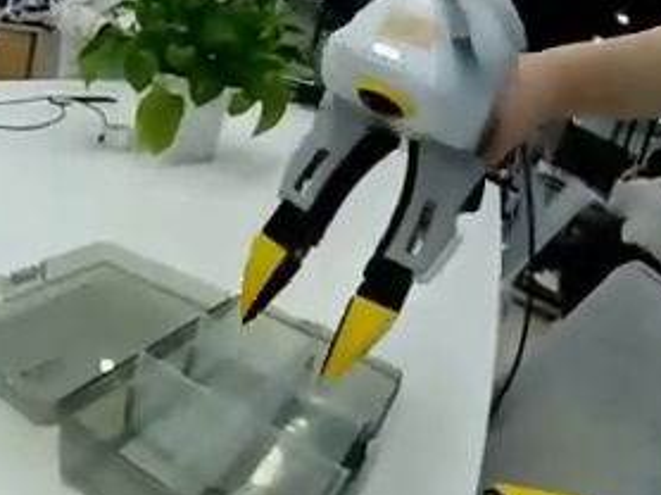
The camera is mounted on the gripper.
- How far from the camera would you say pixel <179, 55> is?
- The camera is 65 cm from pixel <179, 55>.
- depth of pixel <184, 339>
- Looks like 28 cm.
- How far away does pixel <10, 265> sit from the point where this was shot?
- It's about 34 cm away.
